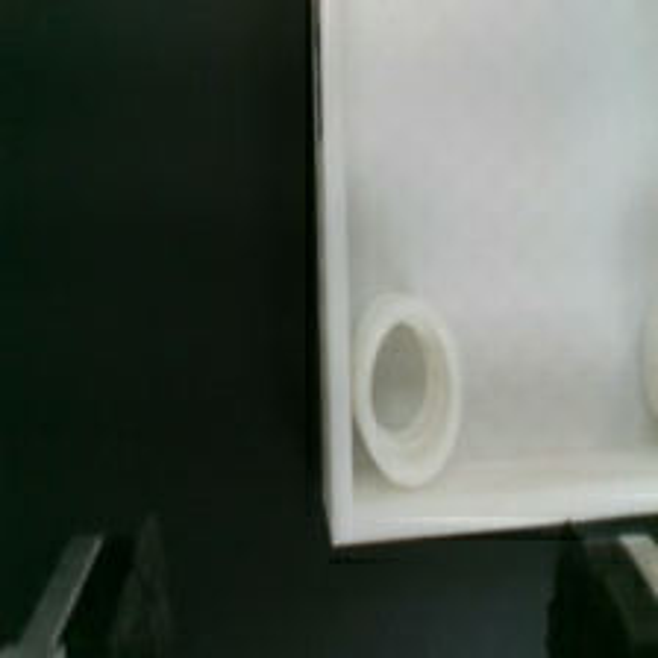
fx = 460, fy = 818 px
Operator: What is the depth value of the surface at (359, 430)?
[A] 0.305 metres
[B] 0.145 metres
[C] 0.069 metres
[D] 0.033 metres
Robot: B
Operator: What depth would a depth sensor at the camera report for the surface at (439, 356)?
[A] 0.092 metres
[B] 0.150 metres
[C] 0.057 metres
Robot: B
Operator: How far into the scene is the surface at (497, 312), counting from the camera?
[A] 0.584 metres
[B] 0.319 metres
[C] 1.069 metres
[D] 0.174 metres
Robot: D
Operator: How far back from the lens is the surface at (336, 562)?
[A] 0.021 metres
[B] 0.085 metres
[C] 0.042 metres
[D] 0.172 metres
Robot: D
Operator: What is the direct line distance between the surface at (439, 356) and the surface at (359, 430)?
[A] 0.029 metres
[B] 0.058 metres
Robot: A
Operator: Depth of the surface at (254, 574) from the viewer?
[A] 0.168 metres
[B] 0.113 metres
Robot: A
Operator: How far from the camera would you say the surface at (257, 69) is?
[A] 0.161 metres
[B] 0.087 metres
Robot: A
